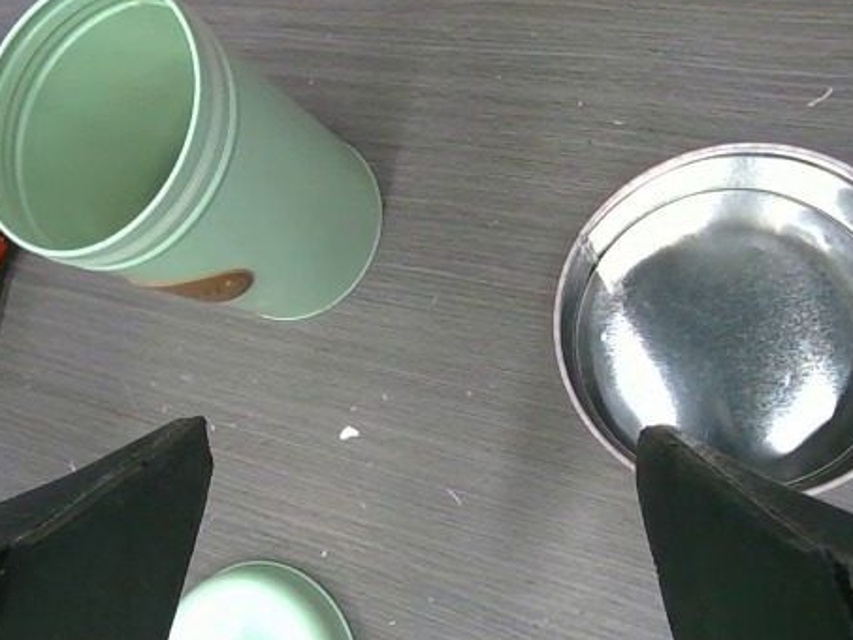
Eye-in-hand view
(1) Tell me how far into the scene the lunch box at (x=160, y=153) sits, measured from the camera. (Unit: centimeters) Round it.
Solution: 35
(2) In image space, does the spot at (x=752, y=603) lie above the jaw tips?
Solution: No
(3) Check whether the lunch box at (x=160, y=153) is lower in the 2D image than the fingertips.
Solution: No
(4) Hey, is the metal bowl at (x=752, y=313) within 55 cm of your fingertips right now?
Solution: Yes
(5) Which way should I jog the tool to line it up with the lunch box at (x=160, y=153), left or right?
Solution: left
